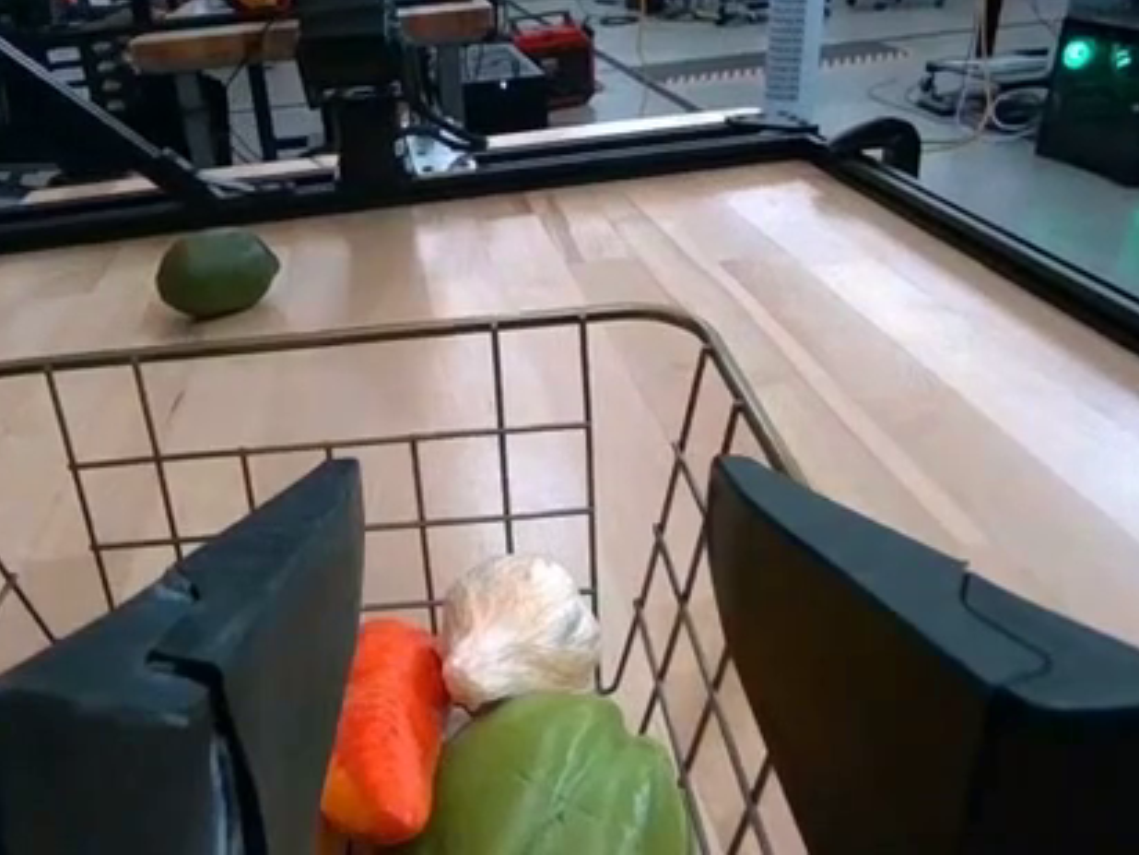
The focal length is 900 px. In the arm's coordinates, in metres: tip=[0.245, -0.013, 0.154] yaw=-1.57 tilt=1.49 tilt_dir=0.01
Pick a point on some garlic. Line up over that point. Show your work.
Garlic: at (521, 626)
Where the gripper would land: below the picture
Offset right in the picture ≈ -0.001 m
Offset up in the picture ≈ 0.083 m
Picture right, in the arm's axes = (cos(yaw), sin(yaw)) = (cos(-1.57), sin(-1.57)) = (0.001, -1.000)
Picture up, in the arm's axes = (-sin(yaw), cos(yaw)) = (1.000, 0.001)
Move = offset right × picture right + offset up × picture up = -0.001 × (0.001, -1.000) + 0.083 × (1.000, 0.001) = (0.083, 0.001) m
Target = tip + move = (0.245, -0.013) + (0.083, 0.001) = (0.328, -0.012) m
Length of the move = √(0.083² + 0.001²) = 0.083 m
Lined up before the move (within 0.02 m)? 0.083 ≥ 0.02, so no
